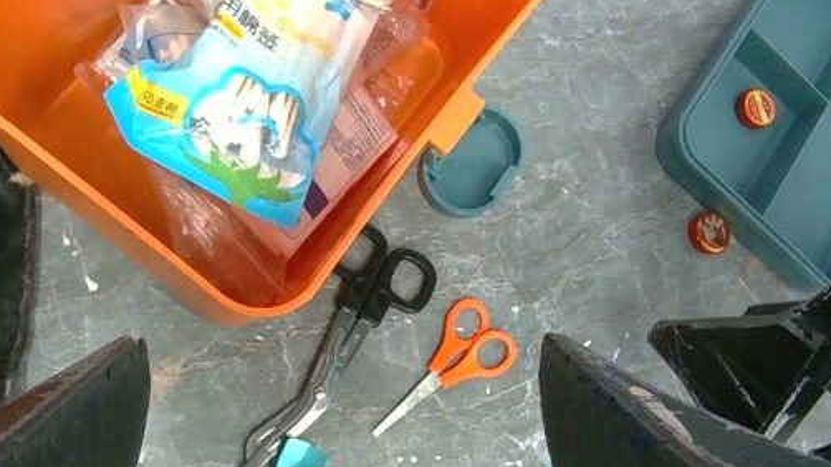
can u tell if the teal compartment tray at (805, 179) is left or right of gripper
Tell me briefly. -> Relative to the end effector, the teal compartment tray at (805, 179) falls on the right.
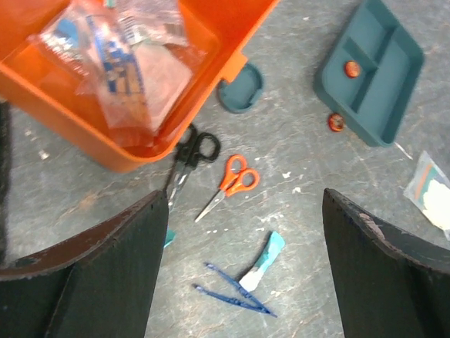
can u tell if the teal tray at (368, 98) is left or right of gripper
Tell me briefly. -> Relative to the end effector, the teal tray at (368, 98) falls on the right.
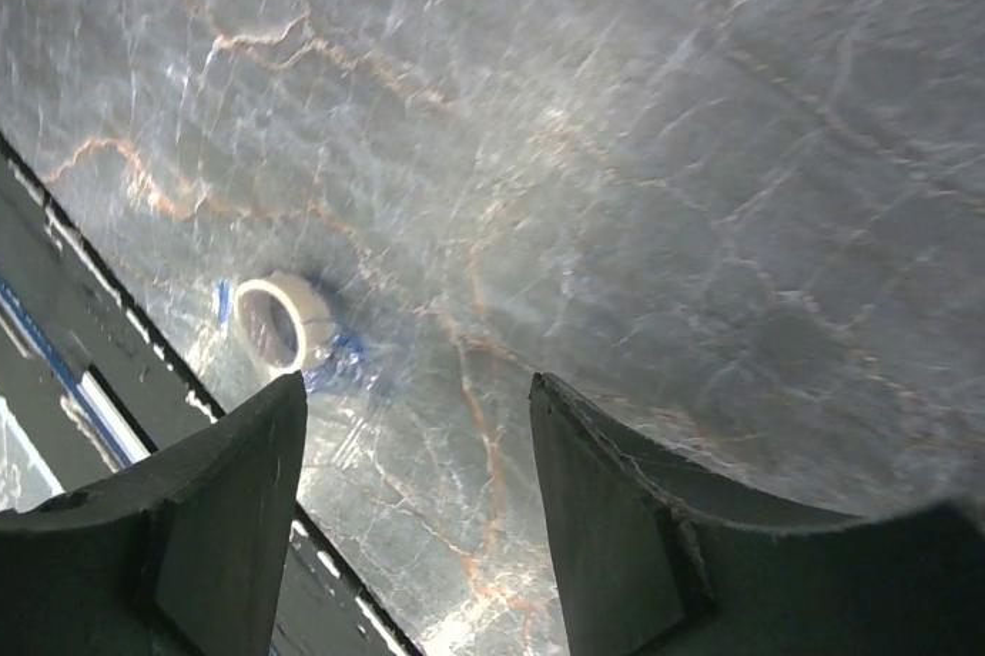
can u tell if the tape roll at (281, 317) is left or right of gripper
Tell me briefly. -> Relative to the end effector, the tape roll at (281, 317) falls on the left.
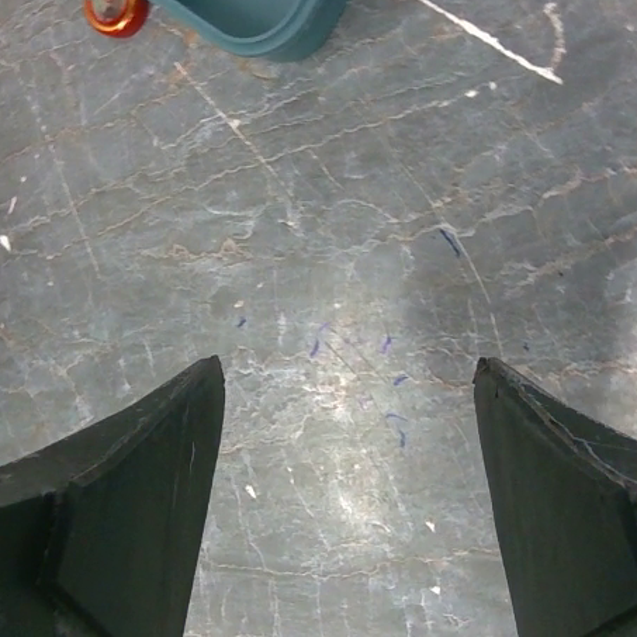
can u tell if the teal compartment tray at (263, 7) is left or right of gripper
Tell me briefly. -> Relative to the end effector, the teal compartment tray at (263, 7) falls on the left.
